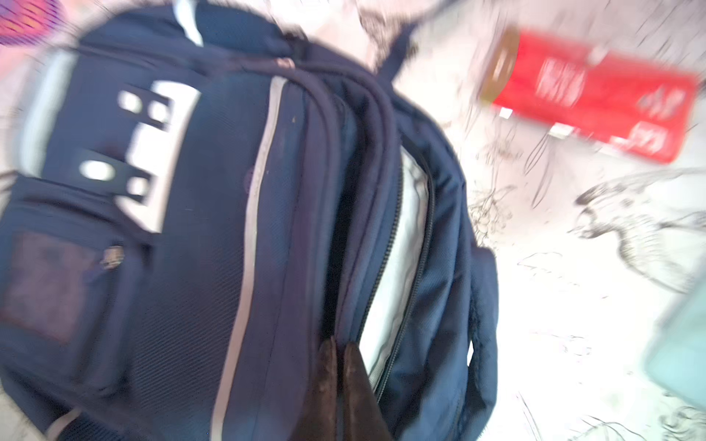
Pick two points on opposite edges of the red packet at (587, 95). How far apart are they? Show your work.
Real size ≈ 8.0 cm
Edges: (576, 135), (601, 48)
Size in pixels = √((601 - 576)² + (135 - 48)²) = 91 px
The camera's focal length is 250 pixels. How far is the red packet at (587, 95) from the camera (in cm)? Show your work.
Distance from the camera = focal length × real size / size in pixels = 250 × 8.0 / 91 = 22.0 cm
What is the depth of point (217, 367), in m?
0.15
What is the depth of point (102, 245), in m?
0.20
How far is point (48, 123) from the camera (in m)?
0.21
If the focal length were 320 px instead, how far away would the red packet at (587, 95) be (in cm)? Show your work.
Distance from the camera = focal length × real size / size in pixels = 320 × 8.0 / 91 = 28.1 cm
